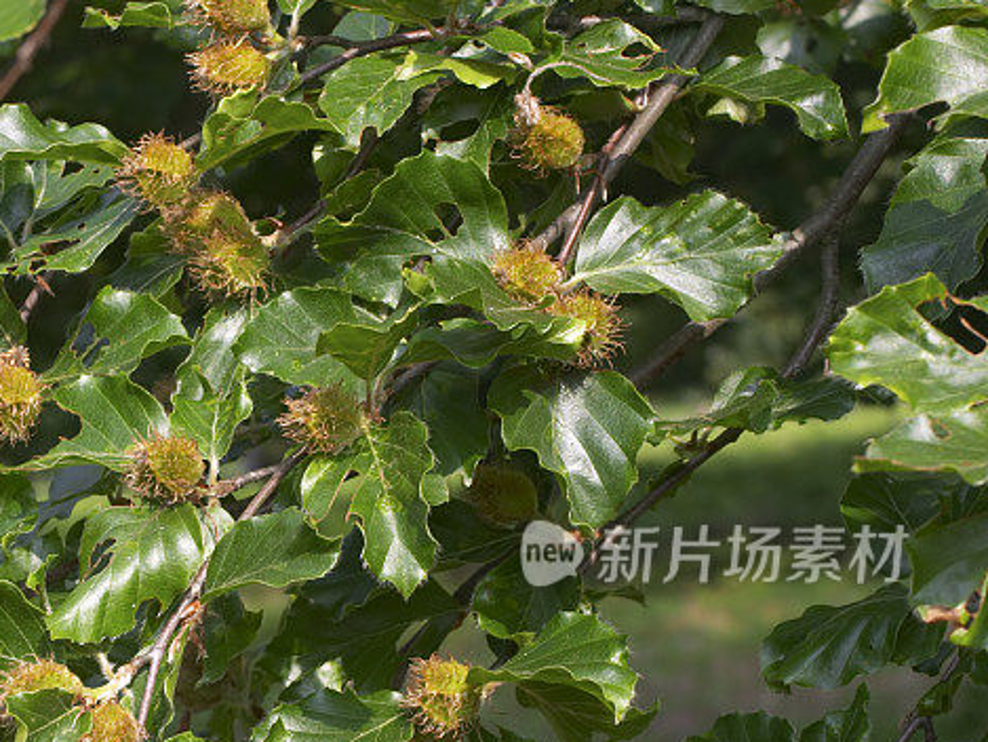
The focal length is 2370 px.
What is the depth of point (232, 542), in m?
0.75
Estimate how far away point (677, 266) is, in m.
0.79
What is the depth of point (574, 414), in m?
0.77
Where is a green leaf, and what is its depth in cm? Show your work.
Pixel: (677, 251)
Opposite edges: (580, 249), (778, 254)
Size in the image = √((778 − 580)² + (254 − 249)²) = 198 px
True size ≈ 6.6 cm
Distance from the camera = focal length × true size / size in the image = 2370 × 6.6 / 198 = 79.0 cm
